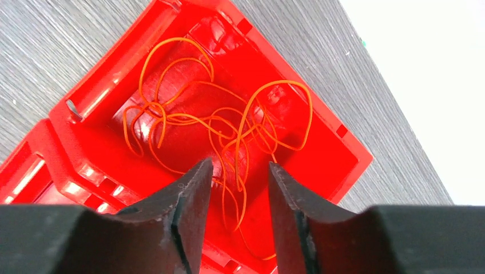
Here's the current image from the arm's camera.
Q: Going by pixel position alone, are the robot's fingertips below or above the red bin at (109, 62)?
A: Below.
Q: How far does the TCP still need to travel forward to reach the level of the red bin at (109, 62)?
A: 5.1 centimeters.
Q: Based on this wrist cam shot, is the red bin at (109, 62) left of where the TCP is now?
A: Yes.
